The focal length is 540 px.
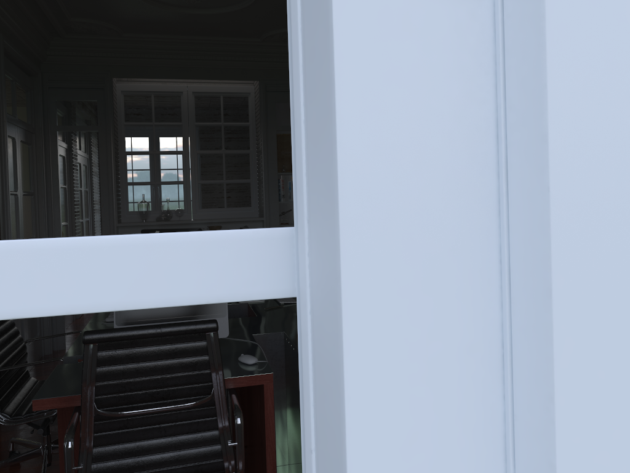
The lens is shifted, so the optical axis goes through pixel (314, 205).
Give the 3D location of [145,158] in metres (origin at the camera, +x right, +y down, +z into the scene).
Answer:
(-1.82, -0.51, 5.85)

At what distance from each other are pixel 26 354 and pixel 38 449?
51 centimetres

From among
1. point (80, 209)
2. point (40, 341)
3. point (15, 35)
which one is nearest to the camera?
point (15, 35)

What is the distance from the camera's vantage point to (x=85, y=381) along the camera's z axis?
1728mm

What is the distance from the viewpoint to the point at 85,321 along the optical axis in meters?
6.54

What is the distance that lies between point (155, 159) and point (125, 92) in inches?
30.2

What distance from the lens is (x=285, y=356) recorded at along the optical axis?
110 inches

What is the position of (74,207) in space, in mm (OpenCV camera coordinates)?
(-2970, 15, 6733)

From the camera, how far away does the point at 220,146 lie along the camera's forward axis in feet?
19.8

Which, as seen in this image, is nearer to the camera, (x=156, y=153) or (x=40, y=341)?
(x=40, y=341)

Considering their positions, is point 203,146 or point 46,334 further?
point 203,146

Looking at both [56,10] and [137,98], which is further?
[137,98]

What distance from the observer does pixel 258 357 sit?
2355mm

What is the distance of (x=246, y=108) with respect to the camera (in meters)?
6.11

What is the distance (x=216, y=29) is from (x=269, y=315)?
302 cm

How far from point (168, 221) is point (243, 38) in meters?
1.99

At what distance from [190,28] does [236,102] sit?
1.21 metres

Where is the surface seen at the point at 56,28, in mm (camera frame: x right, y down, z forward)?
(-2293, -1570, 4827)

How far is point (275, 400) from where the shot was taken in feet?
9.13

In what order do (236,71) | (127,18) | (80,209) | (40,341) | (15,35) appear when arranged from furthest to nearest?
1. (80,209)
2. (236,71)
3. (40,341)
4. (127,18)
5. (15,35)

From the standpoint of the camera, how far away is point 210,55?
5.57 m

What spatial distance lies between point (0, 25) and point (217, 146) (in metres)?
2.44

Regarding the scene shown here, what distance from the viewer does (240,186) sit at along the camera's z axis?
20.0ft
